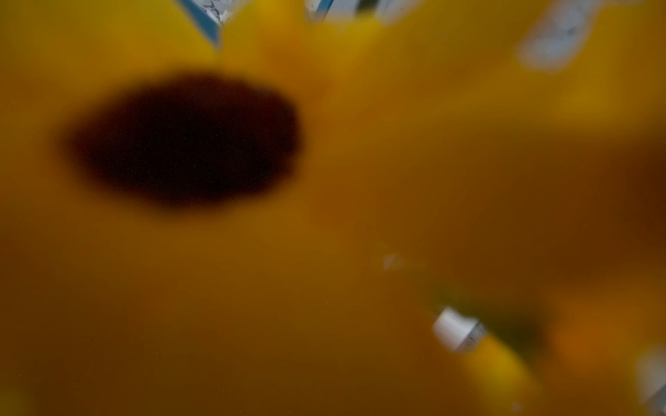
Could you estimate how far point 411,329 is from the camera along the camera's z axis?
0.056m

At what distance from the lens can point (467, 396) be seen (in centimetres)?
5.0

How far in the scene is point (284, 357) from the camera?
1.77 inches

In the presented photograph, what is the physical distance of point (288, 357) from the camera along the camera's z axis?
1.77 inches

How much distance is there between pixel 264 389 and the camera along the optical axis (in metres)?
0.040

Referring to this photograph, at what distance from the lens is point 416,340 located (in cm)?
5.5
